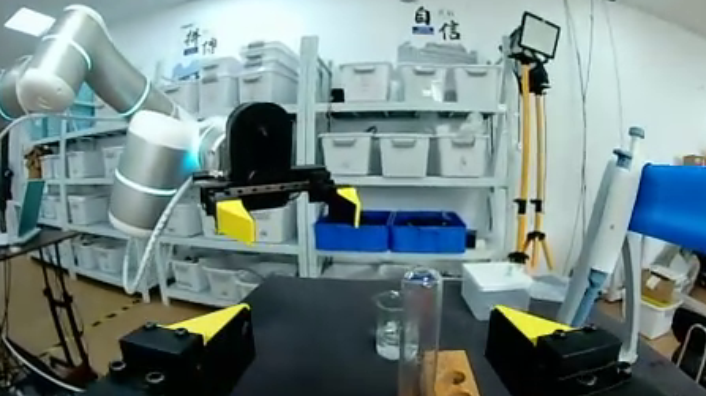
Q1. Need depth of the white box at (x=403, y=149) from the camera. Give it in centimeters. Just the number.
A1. 175.4

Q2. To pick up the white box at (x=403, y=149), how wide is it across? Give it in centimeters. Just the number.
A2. 25.3

